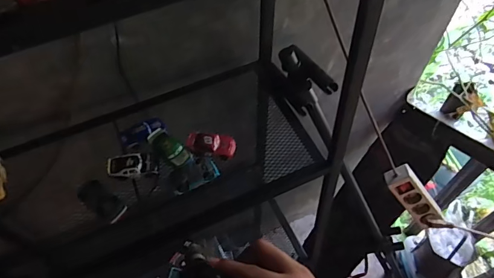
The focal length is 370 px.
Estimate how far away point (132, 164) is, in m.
0.540
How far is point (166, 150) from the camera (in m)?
0.552
